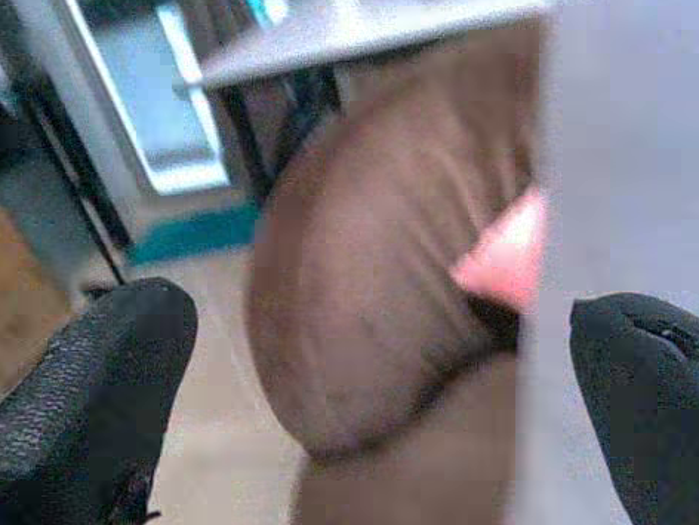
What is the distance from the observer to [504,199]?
71.3 centimetres

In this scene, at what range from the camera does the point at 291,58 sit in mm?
917

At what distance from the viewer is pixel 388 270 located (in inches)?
26.28

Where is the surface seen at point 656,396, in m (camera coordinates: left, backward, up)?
(-0.039, -0.078, -0.017)

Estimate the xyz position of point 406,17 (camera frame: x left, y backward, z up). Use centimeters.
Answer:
(-9.2, -96.0, 38.7)

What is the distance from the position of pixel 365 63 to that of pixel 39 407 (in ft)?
2.947

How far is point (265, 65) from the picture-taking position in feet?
3.043

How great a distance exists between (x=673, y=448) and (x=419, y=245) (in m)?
0.620

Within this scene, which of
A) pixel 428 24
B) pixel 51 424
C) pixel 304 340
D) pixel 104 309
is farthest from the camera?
pixel 428 24

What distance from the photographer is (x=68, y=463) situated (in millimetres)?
61

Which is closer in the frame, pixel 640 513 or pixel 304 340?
pixel 640 513

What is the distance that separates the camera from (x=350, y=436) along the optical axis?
0.663 meters

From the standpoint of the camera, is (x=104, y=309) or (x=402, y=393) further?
(x=402, y=393)

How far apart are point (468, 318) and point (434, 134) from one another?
0.728 ft

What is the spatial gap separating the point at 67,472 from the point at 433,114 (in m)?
0.699

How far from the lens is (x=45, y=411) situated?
0.061 m

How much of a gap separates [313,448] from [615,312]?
63.5 centimetres

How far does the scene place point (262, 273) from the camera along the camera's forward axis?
0.641 meters

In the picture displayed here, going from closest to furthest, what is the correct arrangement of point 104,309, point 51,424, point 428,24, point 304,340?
point 51,424, point 104,309, point 304,340, point 428,24

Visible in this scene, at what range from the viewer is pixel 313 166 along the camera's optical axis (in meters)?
0.692

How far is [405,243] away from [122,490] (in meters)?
0.618

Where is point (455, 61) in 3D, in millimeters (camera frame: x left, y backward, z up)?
(-131, -745, 246)

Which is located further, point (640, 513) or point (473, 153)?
point (473, 153)
